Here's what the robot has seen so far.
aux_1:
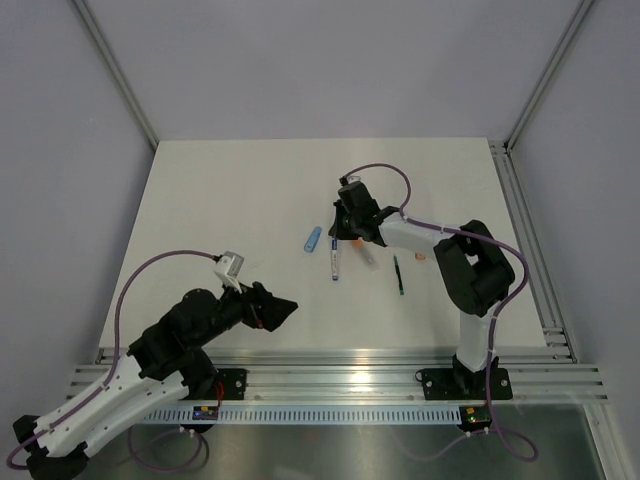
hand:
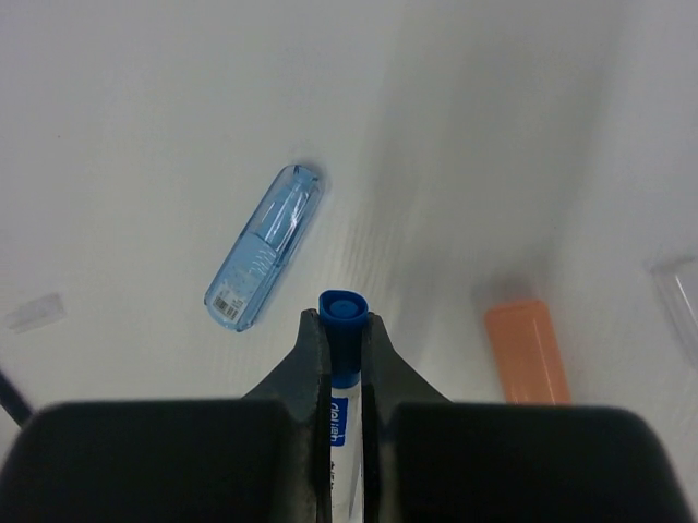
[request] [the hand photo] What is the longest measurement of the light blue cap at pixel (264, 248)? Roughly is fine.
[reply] 9 cm.
